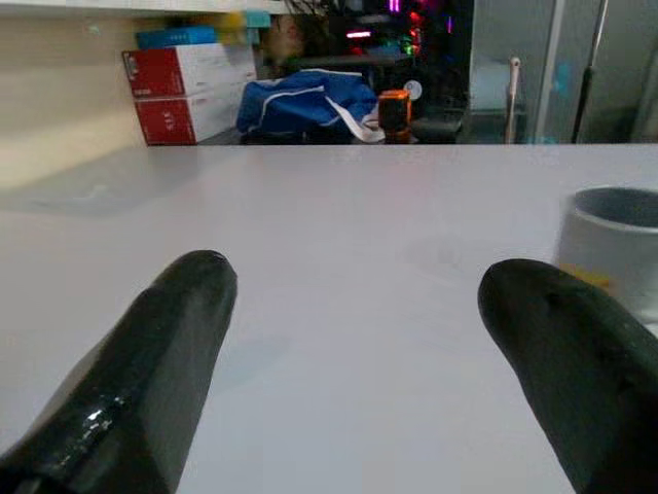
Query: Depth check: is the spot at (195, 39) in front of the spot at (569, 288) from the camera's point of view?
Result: No
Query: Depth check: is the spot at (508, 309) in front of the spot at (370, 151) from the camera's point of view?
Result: Yes
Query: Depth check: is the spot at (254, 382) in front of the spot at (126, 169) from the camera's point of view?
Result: Yes
